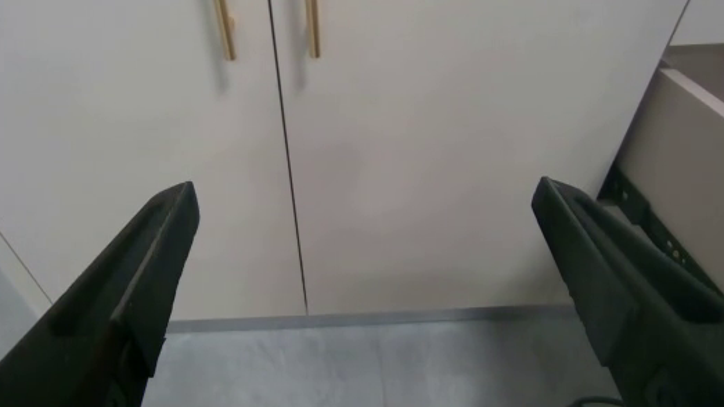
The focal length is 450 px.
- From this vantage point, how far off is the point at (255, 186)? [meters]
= 0.542
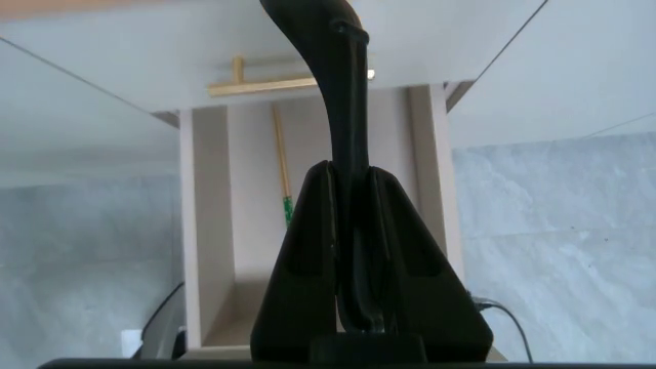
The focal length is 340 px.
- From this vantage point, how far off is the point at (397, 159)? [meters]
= 0.568
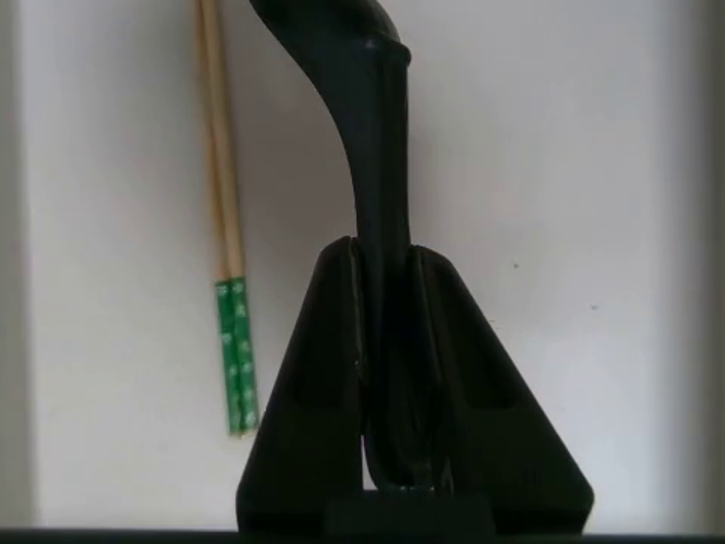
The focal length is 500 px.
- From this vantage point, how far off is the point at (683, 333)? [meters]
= 0.230
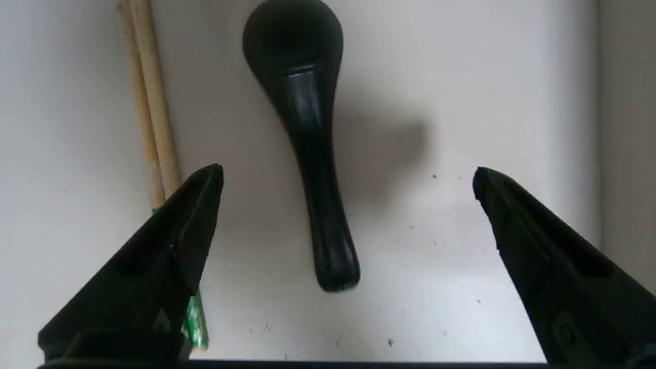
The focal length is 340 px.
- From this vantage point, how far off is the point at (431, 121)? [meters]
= 0.180
